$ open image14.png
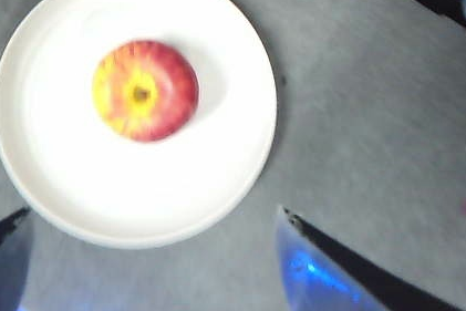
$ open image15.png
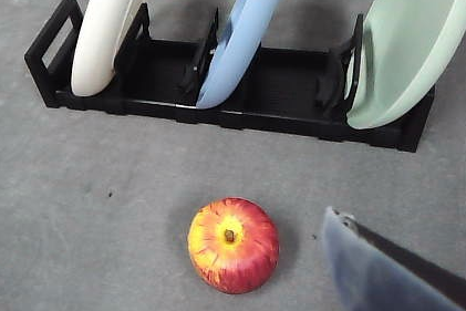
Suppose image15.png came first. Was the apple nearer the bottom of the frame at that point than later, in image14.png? Yes.
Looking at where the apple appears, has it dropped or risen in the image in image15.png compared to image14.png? Dropped.
